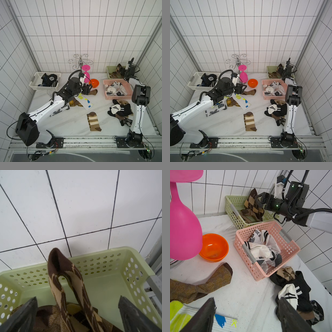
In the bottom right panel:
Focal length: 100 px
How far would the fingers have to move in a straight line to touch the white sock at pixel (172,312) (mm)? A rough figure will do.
around 248 mm
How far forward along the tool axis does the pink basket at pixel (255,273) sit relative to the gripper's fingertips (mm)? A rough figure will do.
around 228 mm
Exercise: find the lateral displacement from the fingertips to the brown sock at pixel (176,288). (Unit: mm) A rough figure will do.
left by 179 mm
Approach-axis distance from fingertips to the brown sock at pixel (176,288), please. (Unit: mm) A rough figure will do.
around 118 mm
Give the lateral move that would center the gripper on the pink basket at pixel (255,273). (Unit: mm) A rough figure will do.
right by 49 mm
